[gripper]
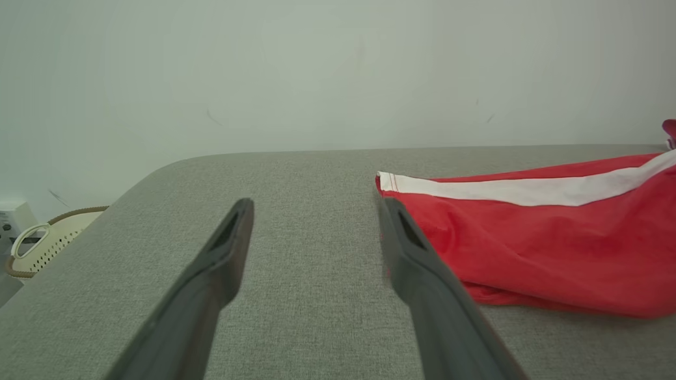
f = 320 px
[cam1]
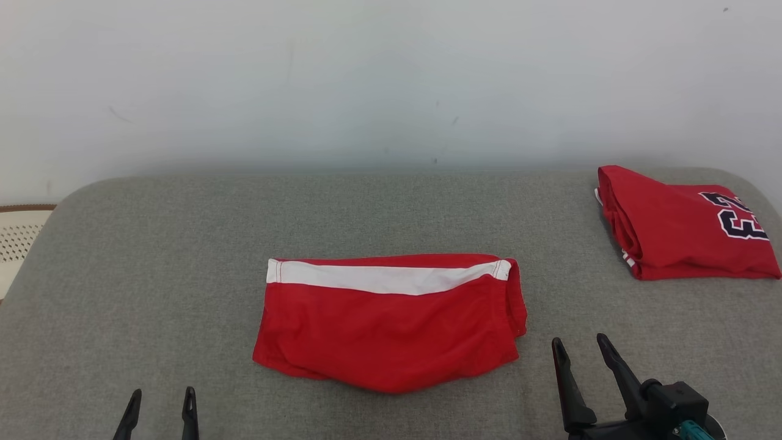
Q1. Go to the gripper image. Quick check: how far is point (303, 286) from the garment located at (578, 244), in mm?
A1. approximately 215 millimeters

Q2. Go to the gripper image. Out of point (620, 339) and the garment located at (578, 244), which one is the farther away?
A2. the garment located at (578, 244)

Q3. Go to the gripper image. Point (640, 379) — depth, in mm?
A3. approximately 191 millimeters

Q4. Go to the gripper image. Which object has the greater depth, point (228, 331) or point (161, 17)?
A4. point (161, 17)

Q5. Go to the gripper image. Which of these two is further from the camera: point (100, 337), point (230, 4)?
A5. point (230, 4)

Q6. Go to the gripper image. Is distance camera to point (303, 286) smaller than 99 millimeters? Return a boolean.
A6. false

